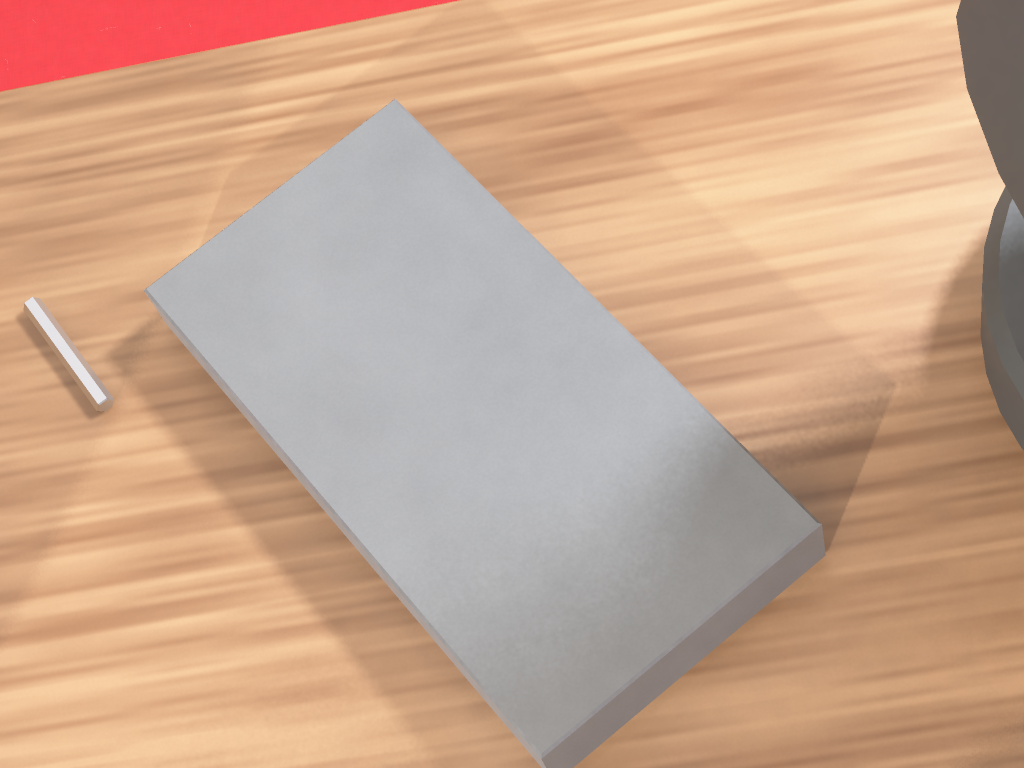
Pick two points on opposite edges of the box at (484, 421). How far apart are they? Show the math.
Real span ≈ 9.2 cm
Opposite edges: (348, 537), (611, 315)
Span in pixels = √((611 − 348)² + (537 − 315)²) = 344 px
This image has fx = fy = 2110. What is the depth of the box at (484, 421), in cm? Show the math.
Depth = focal length × real span ÷ span in pixels = 2110 × 9.2 ÷ 344 = 56.4 cm
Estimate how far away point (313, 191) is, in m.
0.602
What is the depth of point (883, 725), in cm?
52.5
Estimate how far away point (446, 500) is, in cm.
55.0
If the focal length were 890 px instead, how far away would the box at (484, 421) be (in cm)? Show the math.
Depth = focal length × real span ÷ span in pixels = 890 × 9.2 ÷ 344 = 23.8 cm
